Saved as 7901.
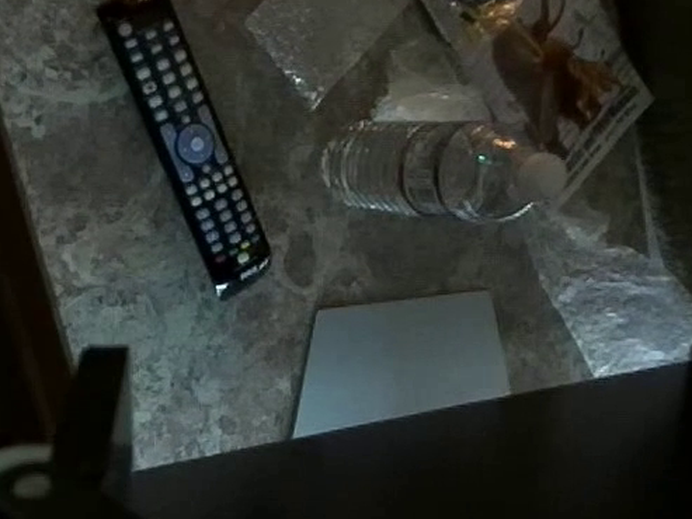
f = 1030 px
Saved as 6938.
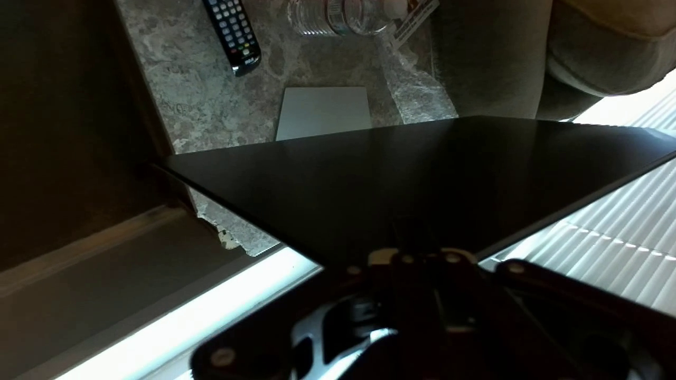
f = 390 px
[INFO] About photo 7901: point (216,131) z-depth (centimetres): 66.4
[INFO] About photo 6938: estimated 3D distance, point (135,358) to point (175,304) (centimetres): 9.6
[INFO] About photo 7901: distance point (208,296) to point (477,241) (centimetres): 23.4
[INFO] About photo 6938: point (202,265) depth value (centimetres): 76.3
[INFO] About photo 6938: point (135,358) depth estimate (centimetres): 61.1
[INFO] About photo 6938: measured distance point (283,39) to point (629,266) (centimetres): 65.1
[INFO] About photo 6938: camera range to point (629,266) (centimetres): 62.8
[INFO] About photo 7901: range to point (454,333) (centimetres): 81.3
